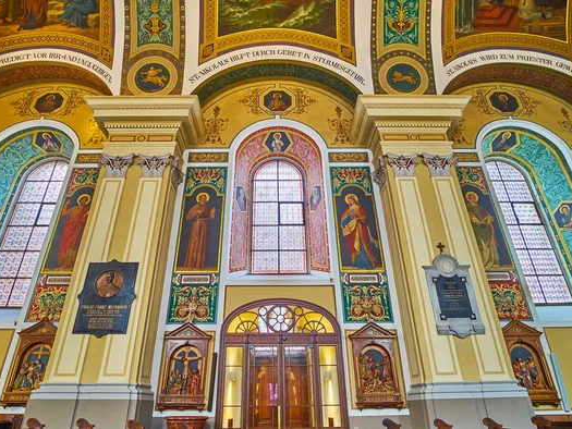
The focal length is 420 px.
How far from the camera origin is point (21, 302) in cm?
779

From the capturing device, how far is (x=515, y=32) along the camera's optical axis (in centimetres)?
987

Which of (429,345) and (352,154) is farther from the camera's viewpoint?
(352,154)

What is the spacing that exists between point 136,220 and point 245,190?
2478 mm

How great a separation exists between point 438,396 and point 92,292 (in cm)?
548

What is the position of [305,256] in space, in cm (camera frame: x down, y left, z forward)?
(82, -38, 830)

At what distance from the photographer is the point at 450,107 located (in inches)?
335

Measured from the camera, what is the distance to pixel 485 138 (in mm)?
9510

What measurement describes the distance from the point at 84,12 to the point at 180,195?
4.74m

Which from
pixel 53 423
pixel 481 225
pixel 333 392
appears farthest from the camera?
pixel 481 225

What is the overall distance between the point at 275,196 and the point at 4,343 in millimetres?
5513

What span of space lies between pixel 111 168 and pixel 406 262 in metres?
5.60

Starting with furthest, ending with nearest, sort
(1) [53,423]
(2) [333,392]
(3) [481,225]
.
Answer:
(3) [481,225] > (2) [333,392] > (1) [53,423]

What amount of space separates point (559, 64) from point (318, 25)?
18.3ft

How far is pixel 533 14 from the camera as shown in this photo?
9.70 m

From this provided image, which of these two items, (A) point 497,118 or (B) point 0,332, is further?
(A) point 497,118

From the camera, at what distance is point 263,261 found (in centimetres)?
824

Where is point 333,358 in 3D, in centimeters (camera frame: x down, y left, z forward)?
(240, -79, 705)

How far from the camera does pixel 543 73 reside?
9.87m

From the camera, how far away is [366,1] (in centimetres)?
933

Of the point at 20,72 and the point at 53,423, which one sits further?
the point at 20,72

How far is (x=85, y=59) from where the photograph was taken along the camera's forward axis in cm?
947

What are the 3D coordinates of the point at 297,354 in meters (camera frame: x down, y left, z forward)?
(2.34, -0.20, 7.11)
